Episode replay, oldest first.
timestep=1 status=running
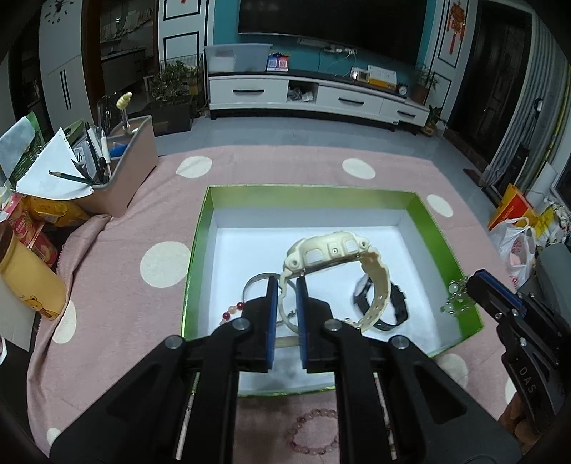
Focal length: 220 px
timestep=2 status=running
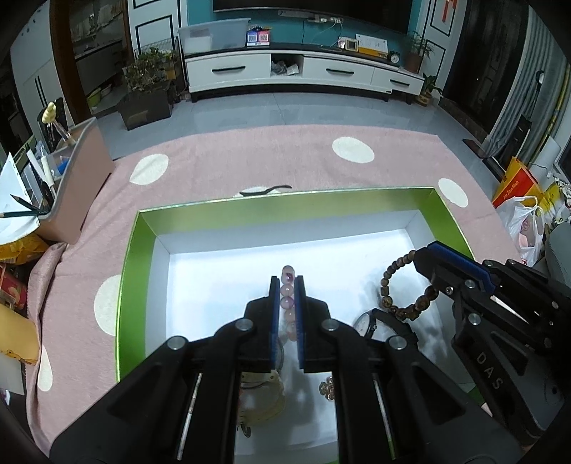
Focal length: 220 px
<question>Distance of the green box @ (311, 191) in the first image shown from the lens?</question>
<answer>I'd estimate 250 millimetres.</answer>
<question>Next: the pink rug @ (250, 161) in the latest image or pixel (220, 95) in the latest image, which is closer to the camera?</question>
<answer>Should be the pink rug @ (250, 161) in the latest image.</answer>
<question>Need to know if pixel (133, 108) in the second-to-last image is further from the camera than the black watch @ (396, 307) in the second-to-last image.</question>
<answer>yes</answer>
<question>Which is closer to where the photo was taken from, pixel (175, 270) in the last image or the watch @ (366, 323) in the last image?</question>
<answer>Should be the watch @ (366, 323) in the last image.</answer>
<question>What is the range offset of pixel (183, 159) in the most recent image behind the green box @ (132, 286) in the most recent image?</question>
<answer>It's 166 millimetres deeper.</answer>
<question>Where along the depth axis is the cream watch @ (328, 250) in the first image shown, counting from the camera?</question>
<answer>I'd estimate 106 millimetres.</answer>
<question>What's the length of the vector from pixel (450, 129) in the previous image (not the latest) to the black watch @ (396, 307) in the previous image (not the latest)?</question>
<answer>I get 2963 millimetres.</answer>
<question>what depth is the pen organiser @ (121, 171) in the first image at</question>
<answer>Looks like 263 millimetres.</answer>
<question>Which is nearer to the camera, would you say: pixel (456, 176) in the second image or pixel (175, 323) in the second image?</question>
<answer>It's pixel (175, 323) in the second image.</answer>
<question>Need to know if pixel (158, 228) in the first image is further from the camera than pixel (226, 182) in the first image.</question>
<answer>no</answer>
